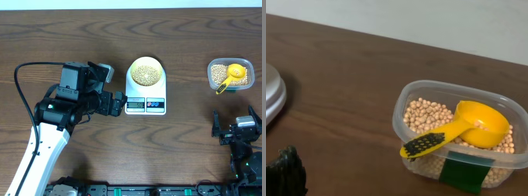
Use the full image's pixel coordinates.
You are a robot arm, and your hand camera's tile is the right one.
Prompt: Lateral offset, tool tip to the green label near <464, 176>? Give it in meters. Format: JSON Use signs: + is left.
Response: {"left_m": -0.043}

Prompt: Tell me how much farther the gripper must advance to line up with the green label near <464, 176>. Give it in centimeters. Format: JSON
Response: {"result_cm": 13.1}

